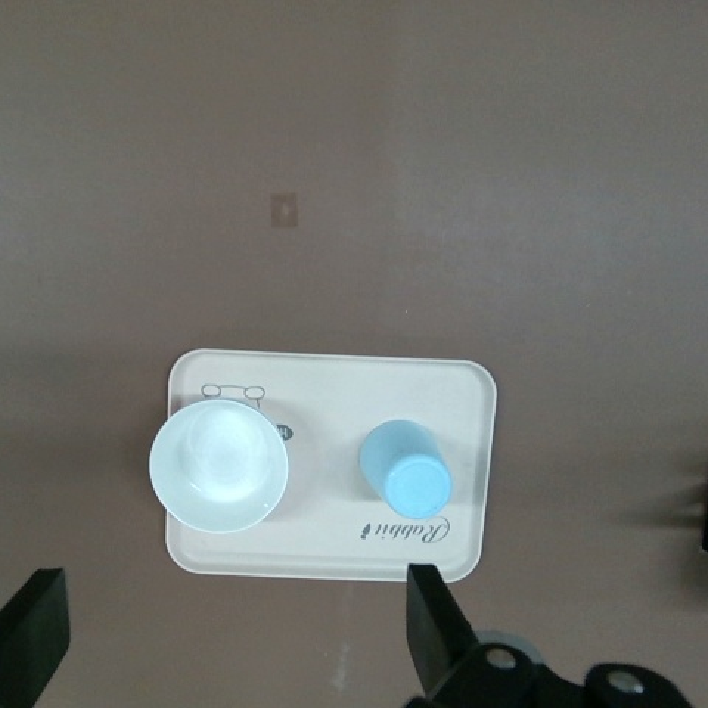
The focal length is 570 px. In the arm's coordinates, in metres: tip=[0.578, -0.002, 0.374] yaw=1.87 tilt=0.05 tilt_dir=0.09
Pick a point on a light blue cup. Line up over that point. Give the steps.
Light blue cup: pixel (404, 465)
Spot straight below the gripper: (269, 370)
Gap right in the image ≈ 0.110 m
Gap up in the image ≈ -0.068 m
Image right, in the arm's axes = (cos(yaw), sin(yaw)) = (cos(1.87), sin(1.87)) = (-0.295, 0.956)
Image up, in the arm's axes = (-sin(yaw), cos(yaw)) = (-0.956, -0.295)
Move = gap right × image right + gap up × image up = 0.110 × (-0.295, 0.956) + (-0.068) × (-0.956, -0.295) = (0.033, 0.125) m
New position = tip + move = (0.578, -0.002) + (0.033, 0.125) = (0.611, 0.123) m
Distance to move = √(0.033² + 0.125²) = 0.129 m
Lined up to begin with (within 0.02 m)? 0.129 ≥ 0.02, so no
